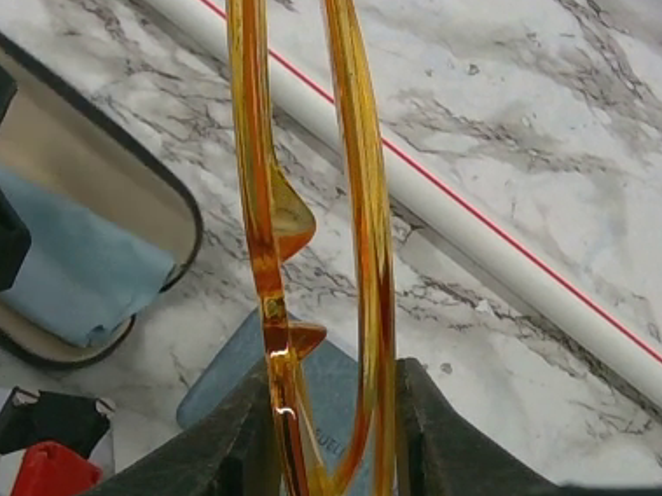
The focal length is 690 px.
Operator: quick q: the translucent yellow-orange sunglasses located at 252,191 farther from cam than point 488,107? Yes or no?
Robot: No.
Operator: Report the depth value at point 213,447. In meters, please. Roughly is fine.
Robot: 0.09 m.
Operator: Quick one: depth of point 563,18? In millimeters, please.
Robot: 399 mm.
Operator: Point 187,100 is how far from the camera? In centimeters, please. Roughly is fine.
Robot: 36 cm.
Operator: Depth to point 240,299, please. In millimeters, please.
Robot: 331 mm.
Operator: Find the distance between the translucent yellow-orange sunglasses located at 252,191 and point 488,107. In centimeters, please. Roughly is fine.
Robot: 28 cm.
